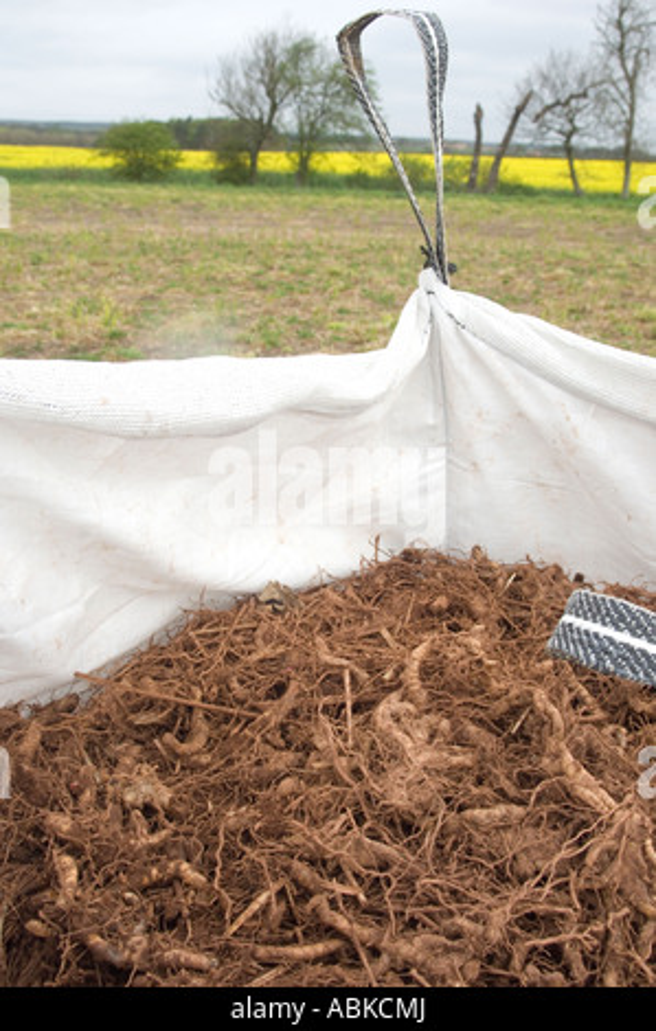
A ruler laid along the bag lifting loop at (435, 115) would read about 0.26 m.
